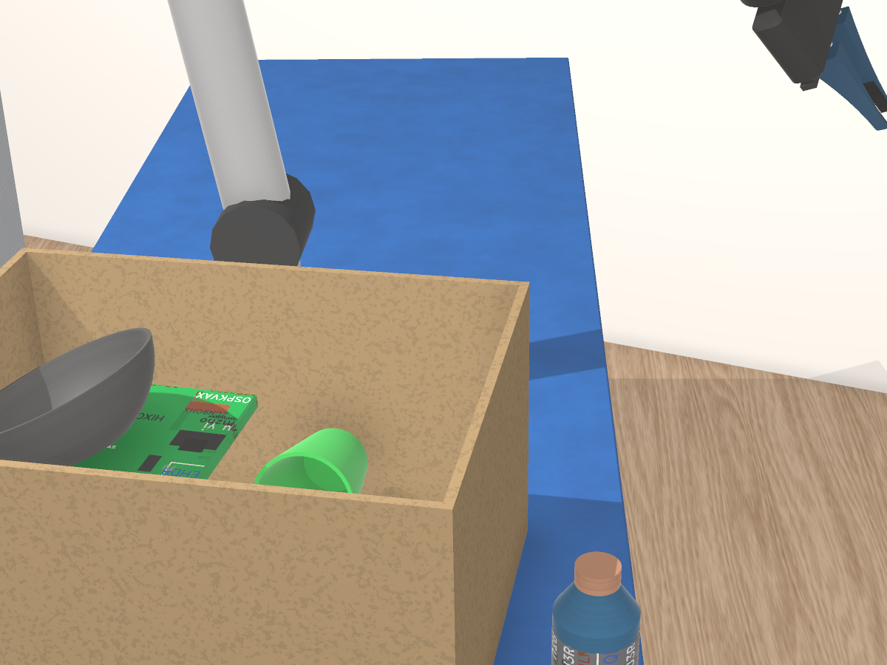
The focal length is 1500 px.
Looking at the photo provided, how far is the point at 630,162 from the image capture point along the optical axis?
3286mm

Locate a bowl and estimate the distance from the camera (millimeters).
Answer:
(84, 413), 996 millimeters

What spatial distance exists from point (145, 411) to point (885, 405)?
2407mm

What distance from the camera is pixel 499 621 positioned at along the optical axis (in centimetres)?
107.5

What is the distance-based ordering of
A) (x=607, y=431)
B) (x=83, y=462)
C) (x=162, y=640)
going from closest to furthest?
(x=162, y=640)
(x=83, y=462)
(x=607, y=431)

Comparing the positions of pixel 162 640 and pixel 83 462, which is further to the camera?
pixel 83 462

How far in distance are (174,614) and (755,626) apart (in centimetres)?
182.5

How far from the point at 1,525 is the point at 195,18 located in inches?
18.70

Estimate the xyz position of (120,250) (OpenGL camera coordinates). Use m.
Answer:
(-0.367, 0.093, -1.707)

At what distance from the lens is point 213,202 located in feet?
6.009

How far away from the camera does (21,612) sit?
0.943 m

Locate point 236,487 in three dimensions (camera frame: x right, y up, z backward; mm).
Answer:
(-119, -89, -867)

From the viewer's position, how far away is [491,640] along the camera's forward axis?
1044 mm

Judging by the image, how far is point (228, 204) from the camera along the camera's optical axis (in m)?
1.284

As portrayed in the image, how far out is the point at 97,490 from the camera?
34.89 inches

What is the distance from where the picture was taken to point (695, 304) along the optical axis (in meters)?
3.370

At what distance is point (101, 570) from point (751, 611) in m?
1.881

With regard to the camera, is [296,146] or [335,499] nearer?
[335,499]
